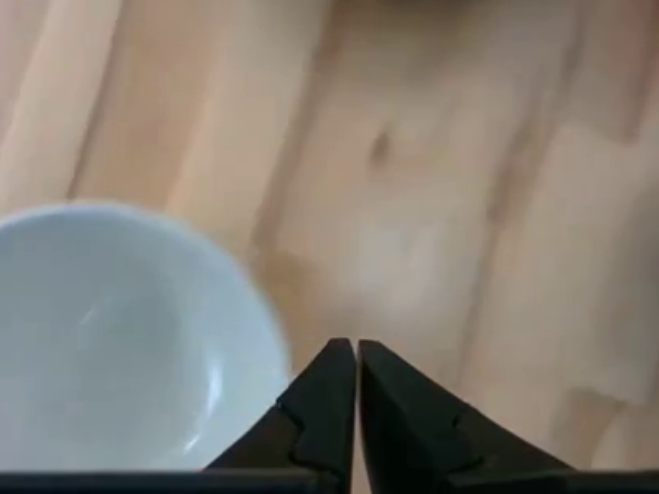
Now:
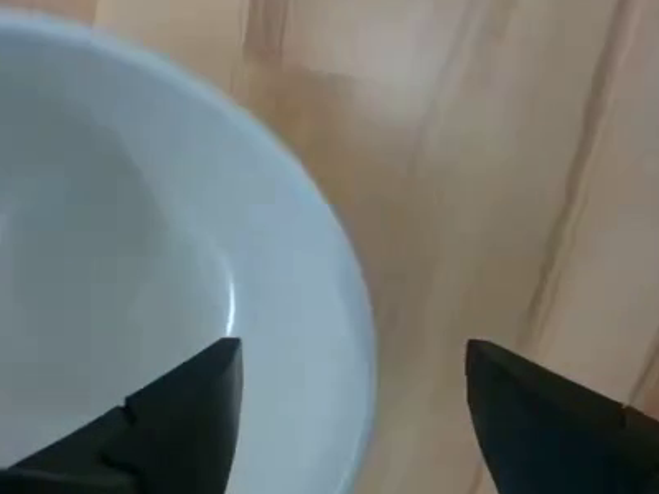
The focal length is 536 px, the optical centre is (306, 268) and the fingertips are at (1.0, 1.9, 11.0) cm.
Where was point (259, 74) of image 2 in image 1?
[262, 256]
